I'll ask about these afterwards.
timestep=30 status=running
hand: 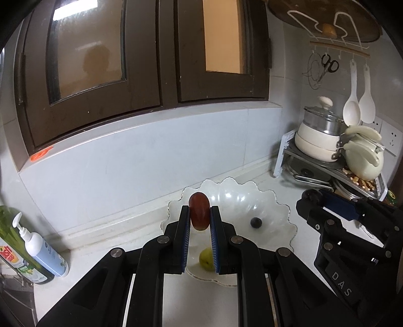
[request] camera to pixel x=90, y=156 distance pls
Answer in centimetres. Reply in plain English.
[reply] Approximately 24 cm.
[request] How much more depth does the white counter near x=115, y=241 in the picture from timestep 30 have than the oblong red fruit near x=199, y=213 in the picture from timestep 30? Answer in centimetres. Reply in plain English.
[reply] That's about 20 cm.
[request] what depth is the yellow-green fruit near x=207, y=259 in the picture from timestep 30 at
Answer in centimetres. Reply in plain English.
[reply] The depth is 25 cm.
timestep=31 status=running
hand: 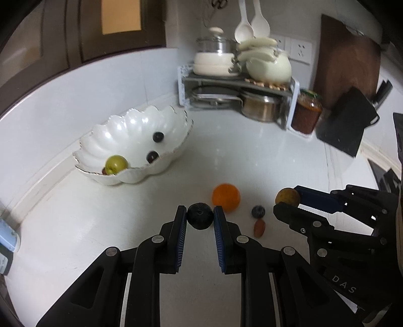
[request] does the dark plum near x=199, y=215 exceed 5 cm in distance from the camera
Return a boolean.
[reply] True
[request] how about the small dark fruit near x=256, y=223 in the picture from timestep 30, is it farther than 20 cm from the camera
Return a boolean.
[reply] True
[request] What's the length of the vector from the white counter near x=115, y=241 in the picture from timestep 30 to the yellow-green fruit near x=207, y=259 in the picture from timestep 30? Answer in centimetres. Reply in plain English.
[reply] The distance is about 24 cm.
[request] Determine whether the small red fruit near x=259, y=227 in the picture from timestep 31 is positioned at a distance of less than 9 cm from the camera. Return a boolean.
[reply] False
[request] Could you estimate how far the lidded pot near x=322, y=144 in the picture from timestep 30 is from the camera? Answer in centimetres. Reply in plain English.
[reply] The lidded pot near x=322, y=144 in the picture from timestep 30 sits about 34 cm away.
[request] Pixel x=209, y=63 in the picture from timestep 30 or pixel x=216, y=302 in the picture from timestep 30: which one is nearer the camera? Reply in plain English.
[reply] The nearer one is pixel x=216, y=302 in the picture from timestep 30.
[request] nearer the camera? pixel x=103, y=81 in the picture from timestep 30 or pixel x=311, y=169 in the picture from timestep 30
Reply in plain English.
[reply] Pixel x=103, y=81 in the picture from timestep 30, it seems.
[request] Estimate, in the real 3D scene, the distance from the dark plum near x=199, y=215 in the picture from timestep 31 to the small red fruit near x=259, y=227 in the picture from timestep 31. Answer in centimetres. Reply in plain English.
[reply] They're about 13 cm apart.
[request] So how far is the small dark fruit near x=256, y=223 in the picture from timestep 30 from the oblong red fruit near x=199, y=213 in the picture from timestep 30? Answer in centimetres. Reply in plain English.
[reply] I get 27 cm.
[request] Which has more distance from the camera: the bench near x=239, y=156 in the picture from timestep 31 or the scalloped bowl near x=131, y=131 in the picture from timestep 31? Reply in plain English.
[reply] That would be the scalloped bowl.
